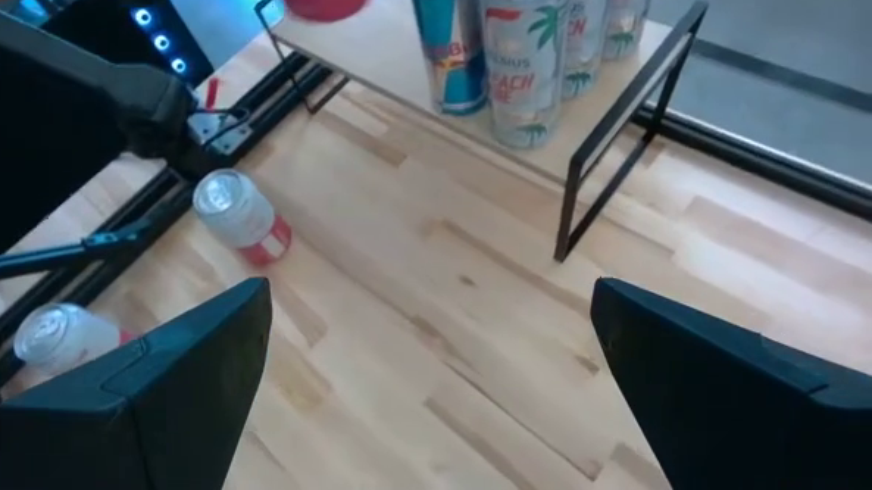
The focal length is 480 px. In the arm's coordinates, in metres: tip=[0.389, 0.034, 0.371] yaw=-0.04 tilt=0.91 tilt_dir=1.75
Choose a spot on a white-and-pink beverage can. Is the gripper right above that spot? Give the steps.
White-and-pink beverage can: at (236, 212)
Spot straight below the gripper: (526, 449)
Gap right in the picture: about -0.255 m
Gap up in the picture: about 0.215 m
Picture right, in the arm's axes = (cos(yaw), sin(yaw)) = (cos(-0.04), sin(-0.04)) = (0.999, -0.040)
Picture up, in the arm's axes = (-sin(yaw), cos(yaw)) = (0.040, 0.999)
Move = gap right * picture right + gap up * picture up = -0.255 * (0.999, -0.040) + 0.215 * (0.040, 0.999) = (-0.246, 0.225) m
New position = tip + move = (0.389, 0.034) + (-0.246, 0.225) = (0.143, 0.259) m
Length of the move = sqrt((-0.246)^2 + 0.225^2) = 0.333 m
Lined up (within 0.02 m)? 0.333 >= 0.02, so no
